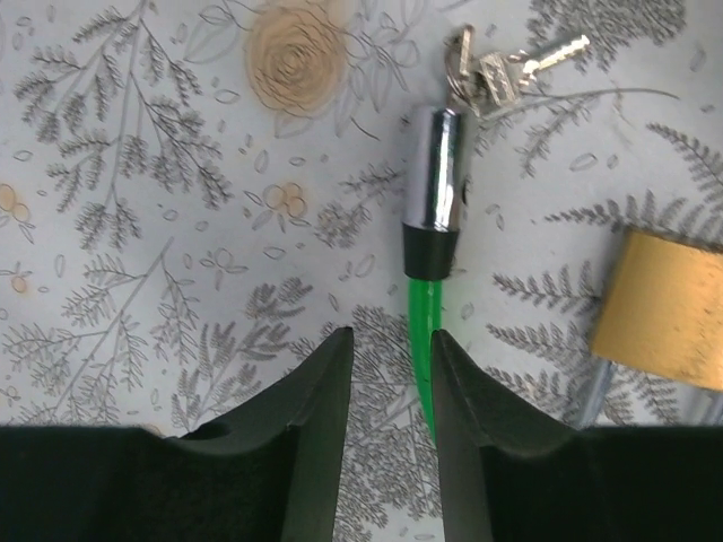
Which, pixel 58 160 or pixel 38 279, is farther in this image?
pixel 38 279

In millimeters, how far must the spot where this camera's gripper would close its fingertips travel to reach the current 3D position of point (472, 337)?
51

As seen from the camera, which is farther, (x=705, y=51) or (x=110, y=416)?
(x=110, y=416)

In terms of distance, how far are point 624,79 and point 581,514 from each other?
155mm

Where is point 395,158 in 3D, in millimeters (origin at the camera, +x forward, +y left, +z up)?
(178, -13, 41)

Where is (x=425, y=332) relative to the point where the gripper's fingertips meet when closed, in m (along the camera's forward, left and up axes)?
(0.030, -0.014, -0.003)

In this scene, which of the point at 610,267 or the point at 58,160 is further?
the point at 58,160

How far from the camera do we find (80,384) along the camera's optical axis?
255 mm

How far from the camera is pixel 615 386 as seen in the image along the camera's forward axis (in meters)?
0.175

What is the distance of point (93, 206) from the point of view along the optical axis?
8.82 inches

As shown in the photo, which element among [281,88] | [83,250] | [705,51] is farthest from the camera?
[83,250]

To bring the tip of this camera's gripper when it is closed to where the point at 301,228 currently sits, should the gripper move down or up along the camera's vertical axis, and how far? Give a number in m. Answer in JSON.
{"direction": "up", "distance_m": 0.037}

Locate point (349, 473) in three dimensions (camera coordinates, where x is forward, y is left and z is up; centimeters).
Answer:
(22.1, 0.5, -9.2)

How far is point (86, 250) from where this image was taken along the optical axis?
0.760 ft

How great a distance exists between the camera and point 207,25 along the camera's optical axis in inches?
7.35

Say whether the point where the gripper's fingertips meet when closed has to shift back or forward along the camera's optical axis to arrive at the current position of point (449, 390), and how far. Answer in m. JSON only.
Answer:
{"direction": "back", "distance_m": 0.052}

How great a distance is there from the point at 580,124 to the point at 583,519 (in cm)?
15.0

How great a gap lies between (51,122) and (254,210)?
10.0 cm

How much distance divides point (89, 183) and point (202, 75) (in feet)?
0.245

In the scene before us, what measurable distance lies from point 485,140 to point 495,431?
0.120 metres

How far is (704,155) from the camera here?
0.483 ft

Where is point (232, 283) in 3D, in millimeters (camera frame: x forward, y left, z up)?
(213, 55, -6)

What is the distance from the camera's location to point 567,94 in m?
0.155

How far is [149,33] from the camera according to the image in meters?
0.194

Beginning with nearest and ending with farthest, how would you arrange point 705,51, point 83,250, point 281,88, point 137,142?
point 705,51, point 281,88, point 137,142, point 83,250

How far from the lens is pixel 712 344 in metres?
0.145

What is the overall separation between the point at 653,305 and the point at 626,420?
5.5cm
